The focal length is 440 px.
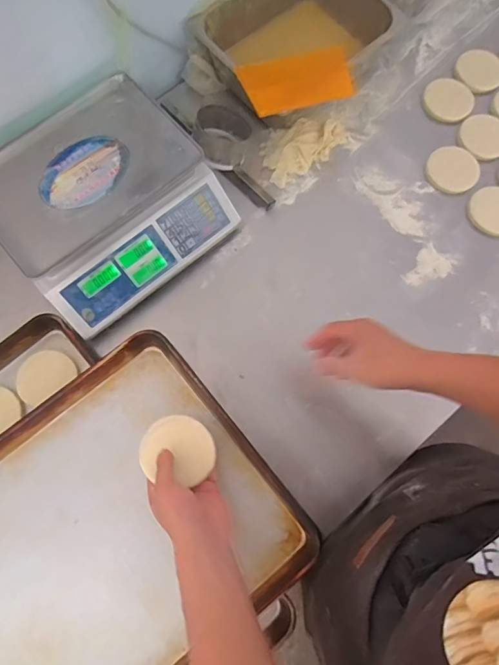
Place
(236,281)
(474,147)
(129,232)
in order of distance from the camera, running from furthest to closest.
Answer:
(474,147) > (236,281) > (129,232)

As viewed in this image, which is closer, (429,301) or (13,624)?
(13,624)

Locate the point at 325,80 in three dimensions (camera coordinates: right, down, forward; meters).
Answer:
(0.132, -0.441, 0.766)

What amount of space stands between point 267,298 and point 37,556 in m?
0.525

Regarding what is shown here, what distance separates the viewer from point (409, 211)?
2.674ft

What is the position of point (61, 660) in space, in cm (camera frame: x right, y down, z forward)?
(-25.7, 44.8, 60.0)

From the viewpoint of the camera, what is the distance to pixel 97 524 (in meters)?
0.637

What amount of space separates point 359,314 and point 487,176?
0.376 metres

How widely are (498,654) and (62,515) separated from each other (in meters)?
0.561

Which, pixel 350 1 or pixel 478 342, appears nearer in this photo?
pixel 478 342

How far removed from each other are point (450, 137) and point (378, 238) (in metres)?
0.287

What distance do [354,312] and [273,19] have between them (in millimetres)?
657

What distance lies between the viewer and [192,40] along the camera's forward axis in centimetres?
85.1

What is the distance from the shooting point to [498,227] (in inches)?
32.07

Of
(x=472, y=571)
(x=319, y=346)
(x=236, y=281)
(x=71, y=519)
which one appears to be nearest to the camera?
(x=472, y=571)

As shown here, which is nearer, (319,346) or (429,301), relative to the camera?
(319,346)

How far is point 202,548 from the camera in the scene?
1.559ft

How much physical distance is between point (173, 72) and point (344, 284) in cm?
54.1

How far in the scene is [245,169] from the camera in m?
0.843

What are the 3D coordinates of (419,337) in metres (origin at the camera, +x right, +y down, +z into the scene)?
(0.293, 0.009, 0.756)

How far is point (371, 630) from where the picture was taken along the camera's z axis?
41.9 centimetres

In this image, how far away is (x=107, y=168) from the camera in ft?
2.341

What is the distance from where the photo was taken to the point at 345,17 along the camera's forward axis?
2.904 ft
